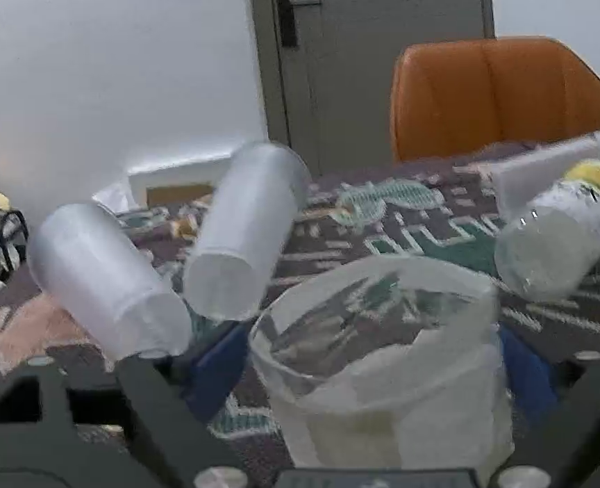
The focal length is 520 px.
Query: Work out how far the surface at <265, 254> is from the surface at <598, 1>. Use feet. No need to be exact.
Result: 4 ft
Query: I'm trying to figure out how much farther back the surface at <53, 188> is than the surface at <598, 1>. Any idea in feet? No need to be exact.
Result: 2 ft
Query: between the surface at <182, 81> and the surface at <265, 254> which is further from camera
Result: The surface at <182, 81>
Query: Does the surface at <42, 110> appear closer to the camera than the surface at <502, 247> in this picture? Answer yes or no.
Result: No
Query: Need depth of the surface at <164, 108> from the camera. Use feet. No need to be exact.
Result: 6 ft
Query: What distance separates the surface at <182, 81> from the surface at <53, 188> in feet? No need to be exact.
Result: 2 ft
